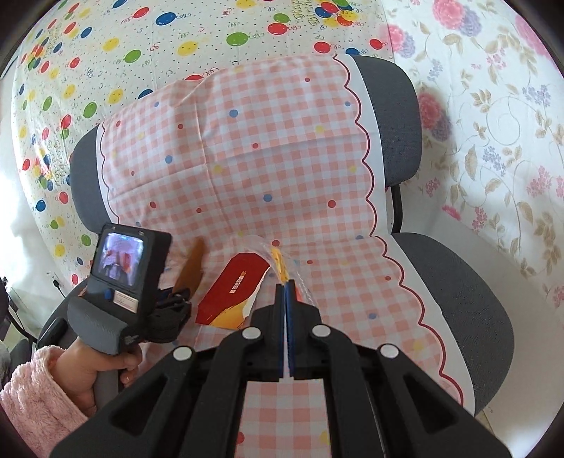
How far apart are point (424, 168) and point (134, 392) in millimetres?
724

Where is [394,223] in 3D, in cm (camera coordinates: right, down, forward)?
(23.4, -3.0, 40.4)

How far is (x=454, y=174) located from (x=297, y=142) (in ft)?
1.421

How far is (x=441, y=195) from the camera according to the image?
1.600 ft

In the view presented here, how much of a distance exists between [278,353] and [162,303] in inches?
6.70

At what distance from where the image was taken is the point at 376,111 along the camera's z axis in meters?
0.307

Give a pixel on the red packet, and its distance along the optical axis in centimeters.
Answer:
(234,294), 28.0 centimeters

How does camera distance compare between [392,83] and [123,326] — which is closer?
[123,326]

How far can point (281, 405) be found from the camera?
6.22 inches

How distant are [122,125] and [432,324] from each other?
624 millimetres

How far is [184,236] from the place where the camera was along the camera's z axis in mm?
398

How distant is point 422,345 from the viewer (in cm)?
17.8

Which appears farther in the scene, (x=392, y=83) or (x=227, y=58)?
(x=227, y=58)

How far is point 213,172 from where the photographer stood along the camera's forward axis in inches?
13.50

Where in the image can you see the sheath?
[192,268]

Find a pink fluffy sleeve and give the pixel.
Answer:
[35, 395]

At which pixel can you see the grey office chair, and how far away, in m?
(458,282), 0.227 m

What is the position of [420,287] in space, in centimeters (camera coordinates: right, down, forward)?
(19.0, 6.8, 24.7)

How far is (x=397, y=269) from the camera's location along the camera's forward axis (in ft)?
0.951

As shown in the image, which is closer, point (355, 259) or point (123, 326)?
point (123, 326)

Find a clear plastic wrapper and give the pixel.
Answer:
(279,259)

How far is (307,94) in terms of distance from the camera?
30.9cm
